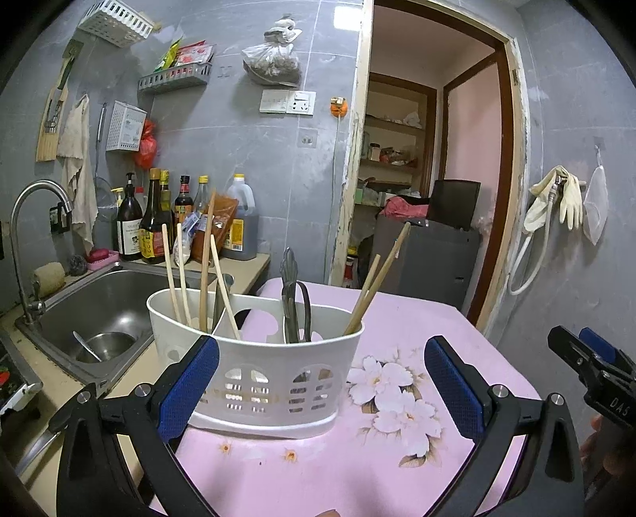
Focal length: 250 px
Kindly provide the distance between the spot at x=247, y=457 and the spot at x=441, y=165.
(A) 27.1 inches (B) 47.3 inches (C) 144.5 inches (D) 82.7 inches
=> (D) 82.7 inches
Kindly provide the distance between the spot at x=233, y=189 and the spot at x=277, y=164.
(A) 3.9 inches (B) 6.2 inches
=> (B) 6.2 inches
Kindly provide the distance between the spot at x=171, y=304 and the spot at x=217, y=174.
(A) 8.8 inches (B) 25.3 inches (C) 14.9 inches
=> (B) 25.3 inches
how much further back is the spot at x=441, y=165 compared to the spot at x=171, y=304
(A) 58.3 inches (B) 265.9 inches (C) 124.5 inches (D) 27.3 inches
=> (A) 58.3 inches
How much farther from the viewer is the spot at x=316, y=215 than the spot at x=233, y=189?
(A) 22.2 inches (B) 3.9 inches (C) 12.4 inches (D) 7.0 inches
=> (B) 3.9 inches
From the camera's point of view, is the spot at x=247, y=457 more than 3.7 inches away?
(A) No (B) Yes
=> (B) Yes
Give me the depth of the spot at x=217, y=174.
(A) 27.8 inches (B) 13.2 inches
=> (A) 27.8 inches
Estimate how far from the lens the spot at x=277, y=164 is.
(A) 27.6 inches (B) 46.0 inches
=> (A) 27.6 inches
